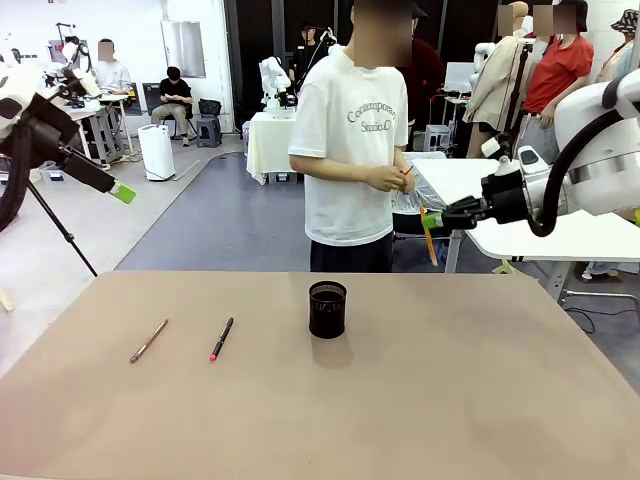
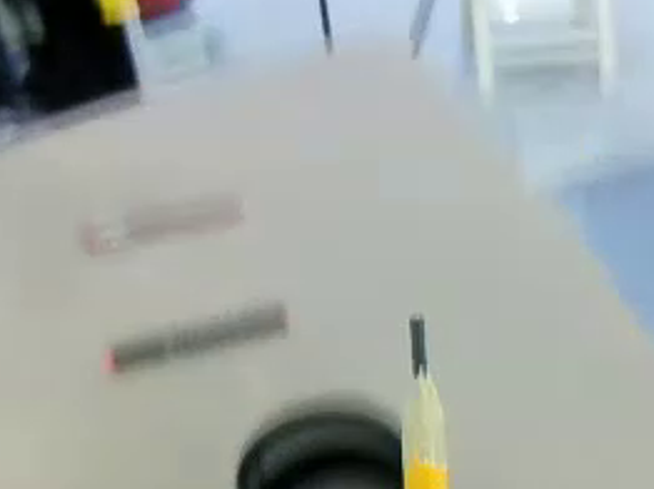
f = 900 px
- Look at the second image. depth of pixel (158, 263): 0.72 m
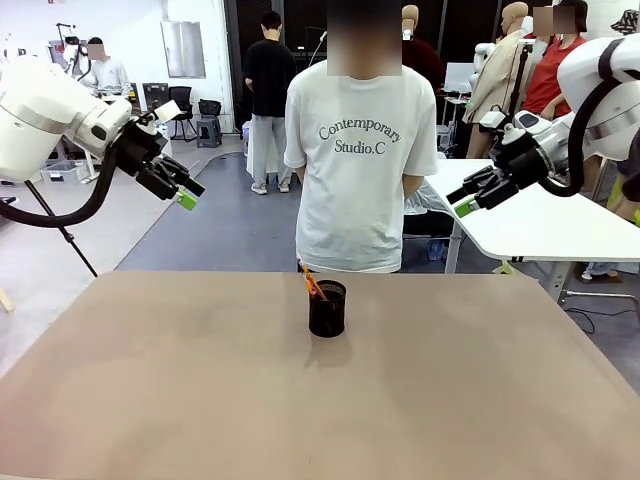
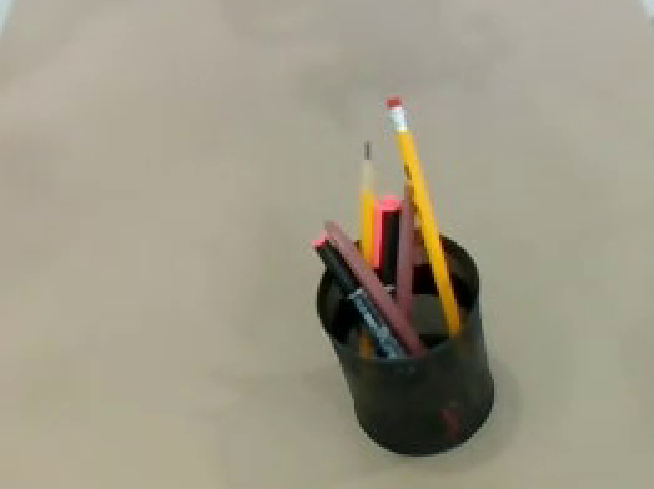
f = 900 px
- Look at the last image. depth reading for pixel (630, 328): 0.51 m
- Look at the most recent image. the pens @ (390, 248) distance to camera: 0.46 m
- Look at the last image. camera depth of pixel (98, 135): 0.75 m
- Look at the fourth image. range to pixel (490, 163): 0.63 m
